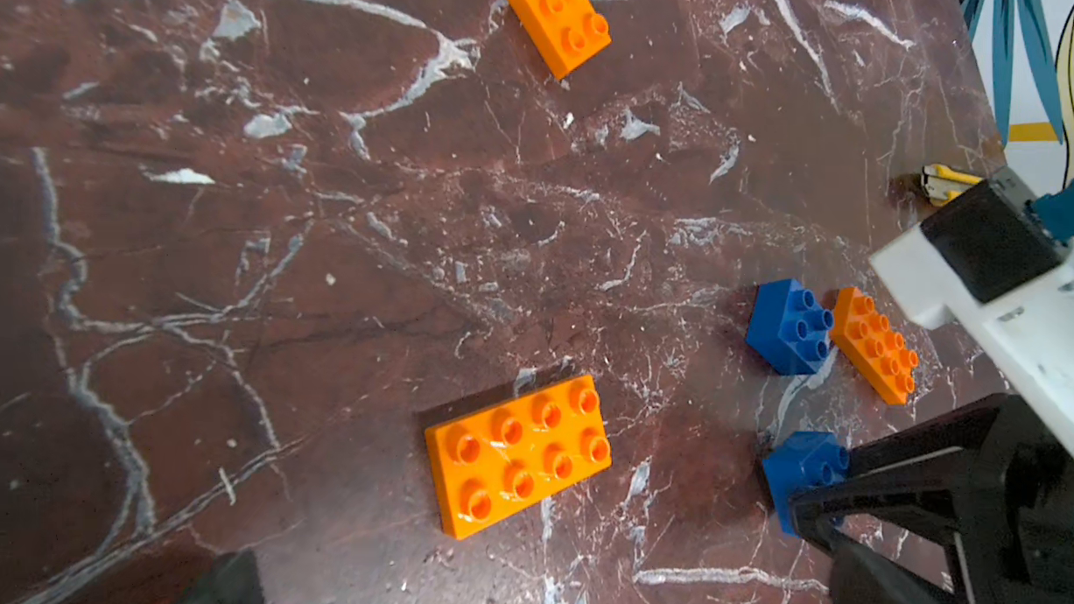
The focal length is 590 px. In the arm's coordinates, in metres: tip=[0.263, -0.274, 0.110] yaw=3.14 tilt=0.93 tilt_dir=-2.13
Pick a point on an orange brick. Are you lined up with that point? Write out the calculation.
Orange brick: at (517, 453)
Spot straight below the gripper: (349, 507)
Gap right in the image ~ 0.051 m
Gap up in the image ~ 0.012 m
Image right, in the arm's axes = (cos(yaw), sin(yaw)) = (cos(3.14), sin(3.14)) = (-1.000, 0.002)
Image up, in the arm's axes = (-sin(yaw), cos(yaw)) = (-0.002, -1.000)
Move = gap right * image right + gap up * image up = 0.051 * (-1.000, 0.002) + 0.012 * (-0.002, -1.000) = (-0.051, -0.012) m
Target = tip + move = (0.263, -0.274) + (-0.051, -0.012) = (0.212, -0.286) m
Distance to move = sqrt((-0.051)**2 + (-0.012)**2) = 0.052 m
Lined up (within 0.02 m)? 0.052 >= 0.02, so no
